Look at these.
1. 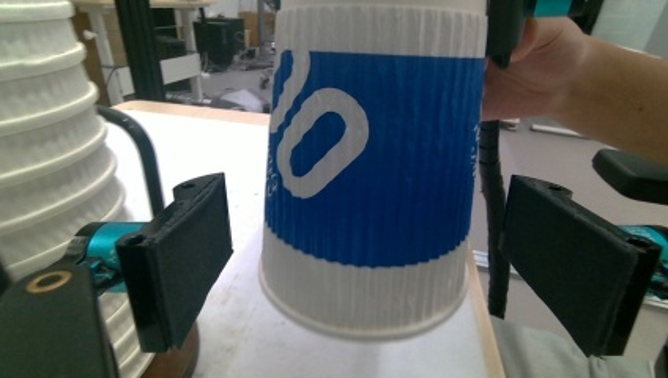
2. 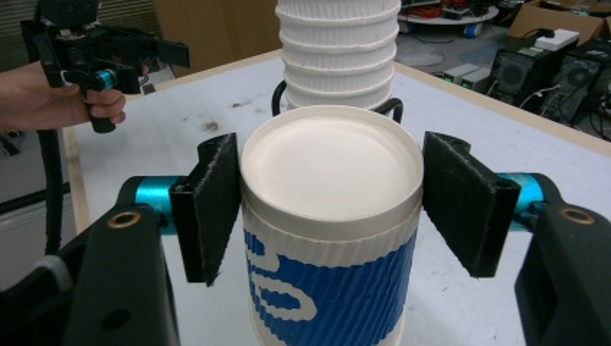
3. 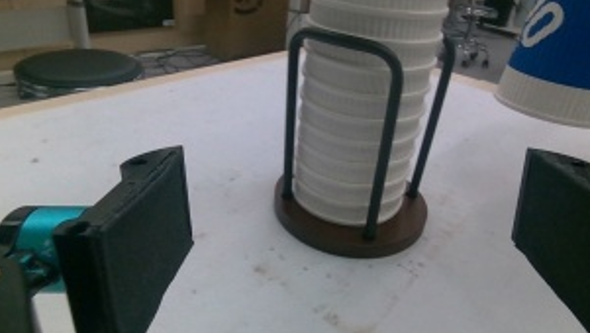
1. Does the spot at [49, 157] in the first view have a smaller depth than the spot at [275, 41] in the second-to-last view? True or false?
true
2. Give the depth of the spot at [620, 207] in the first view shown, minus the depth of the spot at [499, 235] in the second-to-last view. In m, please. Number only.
1.57
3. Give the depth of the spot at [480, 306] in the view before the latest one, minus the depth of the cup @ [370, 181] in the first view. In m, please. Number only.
0.15
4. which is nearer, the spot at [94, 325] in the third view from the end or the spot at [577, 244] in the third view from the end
spot at [94, 325] in the third view from the end
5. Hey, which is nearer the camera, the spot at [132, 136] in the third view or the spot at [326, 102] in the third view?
spot at [326, 102] in the third view
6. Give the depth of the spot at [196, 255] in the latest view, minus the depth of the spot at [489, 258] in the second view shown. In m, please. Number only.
0.18
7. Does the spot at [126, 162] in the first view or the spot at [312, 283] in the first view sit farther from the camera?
spot at [126, 162] in the first view
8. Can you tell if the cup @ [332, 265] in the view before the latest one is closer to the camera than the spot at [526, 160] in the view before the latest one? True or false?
true
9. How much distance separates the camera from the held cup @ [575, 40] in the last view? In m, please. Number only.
0.24
